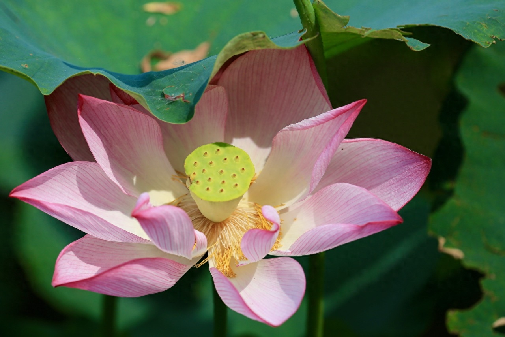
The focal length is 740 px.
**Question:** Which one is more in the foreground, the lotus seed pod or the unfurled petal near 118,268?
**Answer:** unfurled petal

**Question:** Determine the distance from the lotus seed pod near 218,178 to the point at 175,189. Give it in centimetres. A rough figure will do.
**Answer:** 4

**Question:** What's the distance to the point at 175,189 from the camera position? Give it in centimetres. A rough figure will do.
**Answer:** 43

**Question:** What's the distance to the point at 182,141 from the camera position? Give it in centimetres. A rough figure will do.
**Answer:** 42

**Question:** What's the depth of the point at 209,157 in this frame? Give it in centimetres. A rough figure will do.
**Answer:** 40

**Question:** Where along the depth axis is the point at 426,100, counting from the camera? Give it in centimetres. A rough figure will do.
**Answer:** 57

